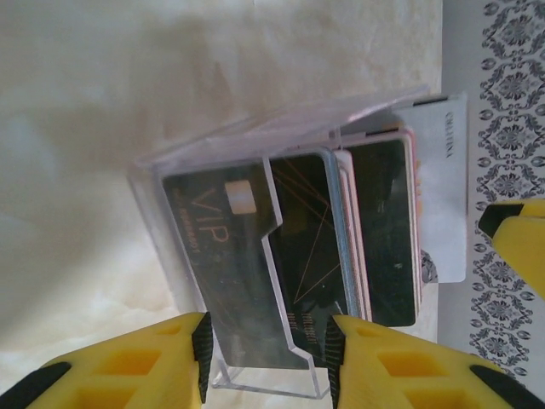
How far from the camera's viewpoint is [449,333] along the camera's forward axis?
0.509 m

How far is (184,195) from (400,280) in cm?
9.3

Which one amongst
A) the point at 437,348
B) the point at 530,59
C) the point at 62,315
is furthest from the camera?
the point at 530,59

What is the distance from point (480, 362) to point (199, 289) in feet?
0.304

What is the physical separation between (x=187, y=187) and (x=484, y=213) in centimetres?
15.6

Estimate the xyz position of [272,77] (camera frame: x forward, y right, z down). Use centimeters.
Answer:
(16.5, 0.3, -6.4)

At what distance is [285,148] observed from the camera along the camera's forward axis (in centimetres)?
10.1

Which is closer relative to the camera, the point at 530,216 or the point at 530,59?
the point at 530,216

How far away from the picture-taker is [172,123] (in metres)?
0.124

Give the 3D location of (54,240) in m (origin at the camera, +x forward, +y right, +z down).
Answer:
(0.097, -0.062, 0.010)

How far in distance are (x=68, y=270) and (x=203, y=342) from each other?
0.161 ft

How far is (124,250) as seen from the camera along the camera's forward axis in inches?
4.47

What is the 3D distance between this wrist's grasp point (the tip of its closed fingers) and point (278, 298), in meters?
0.025

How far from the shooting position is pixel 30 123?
0.090 meters

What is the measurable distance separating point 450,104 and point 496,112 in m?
0.356

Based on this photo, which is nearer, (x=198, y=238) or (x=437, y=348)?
(x=437, y=348)

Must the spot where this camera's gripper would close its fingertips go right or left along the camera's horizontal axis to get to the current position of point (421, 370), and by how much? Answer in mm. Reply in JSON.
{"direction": "right", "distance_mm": 31}

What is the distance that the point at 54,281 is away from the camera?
9.8 centimetres

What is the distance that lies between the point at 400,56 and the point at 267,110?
7.71 inches

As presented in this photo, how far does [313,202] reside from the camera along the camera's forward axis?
10.2 centimetres

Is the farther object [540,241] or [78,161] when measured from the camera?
[540,241]

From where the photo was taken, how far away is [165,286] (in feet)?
0.416

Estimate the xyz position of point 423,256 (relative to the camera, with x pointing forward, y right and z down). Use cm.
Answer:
(15.6, 7.3, 2.3)

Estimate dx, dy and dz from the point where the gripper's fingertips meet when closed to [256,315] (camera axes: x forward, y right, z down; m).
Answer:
(0.030, -0.005, 0.006)

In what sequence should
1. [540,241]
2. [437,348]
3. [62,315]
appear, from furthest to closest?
[540,241], [62,315], [437,348]

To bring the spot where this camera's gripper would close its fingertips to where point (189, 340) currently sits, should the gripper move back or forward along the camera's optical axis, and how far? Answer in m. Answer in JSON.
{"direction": "back", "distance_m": 0.021}

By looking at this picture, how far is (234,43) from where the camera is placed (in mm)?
144
